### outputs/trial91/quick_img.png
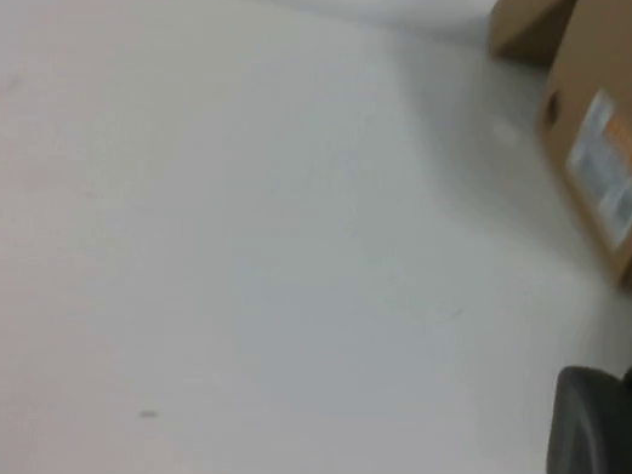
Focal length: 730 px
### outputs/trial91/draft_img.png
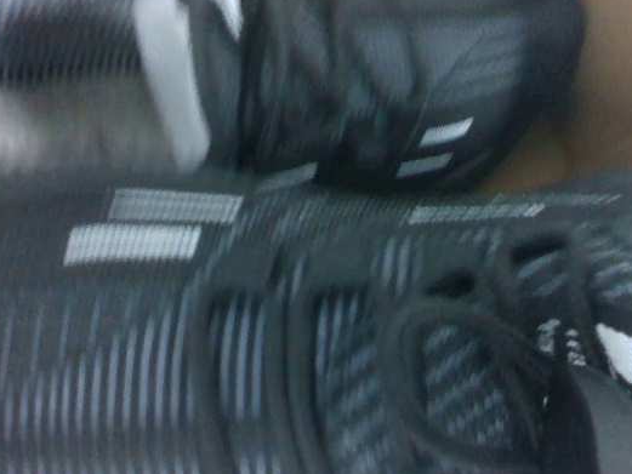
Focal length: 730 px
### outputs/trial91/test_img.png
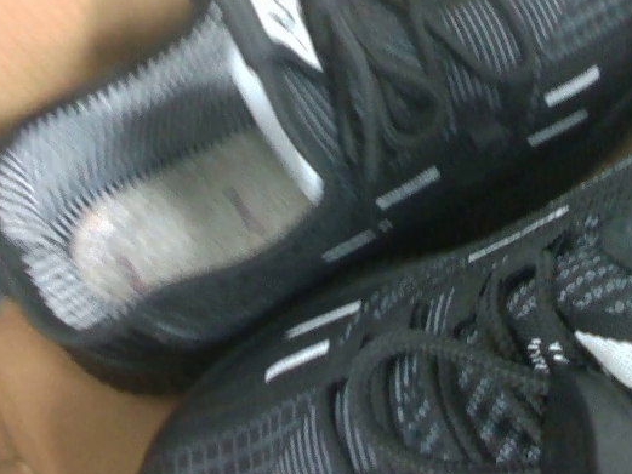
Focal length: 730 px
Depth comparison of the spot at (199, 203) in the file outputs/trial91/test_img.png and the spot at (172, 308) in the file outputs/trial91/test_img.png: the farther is the spot at (199, 203) in the file outputs/trial91/test_img.png.
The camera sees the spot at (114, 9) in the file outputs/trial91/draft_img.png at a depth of 25.3 centimetres.
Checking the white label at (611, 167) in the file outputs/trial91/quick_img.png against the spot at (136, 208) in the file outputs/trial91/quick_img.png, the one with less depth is the spot at (136, 208) in the file outputs/trial91/quick_img.png.
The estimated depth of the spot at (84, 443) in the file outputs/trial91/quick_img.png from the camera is 25.2 centimetres.
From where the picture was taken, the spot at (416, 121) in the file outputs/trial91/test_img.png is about 22.5 centimetres away.
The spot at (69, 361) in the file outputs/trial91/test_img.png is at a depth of 28.3 centimetres.
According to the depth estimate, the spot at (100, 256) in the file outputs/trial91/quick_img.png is 33.6 centimetres from the camera.
